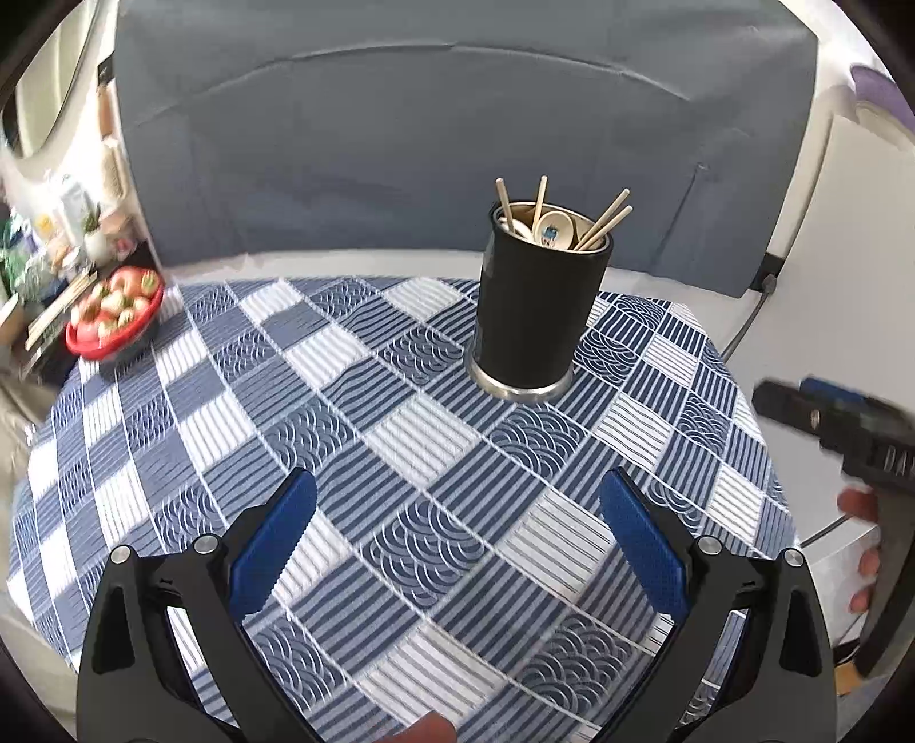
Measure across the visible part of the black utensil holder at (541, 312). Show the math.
True span ≈ 10.0 cm
Opposite edges: (479, 294), (586, 325)
Span in the image = sqrt((586 - 479)^2 + (325 - 294)^2) = 111 px
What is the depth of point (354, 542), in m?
0.248
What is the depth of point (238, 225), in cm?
46.0
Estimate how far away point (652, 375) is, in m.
0.387
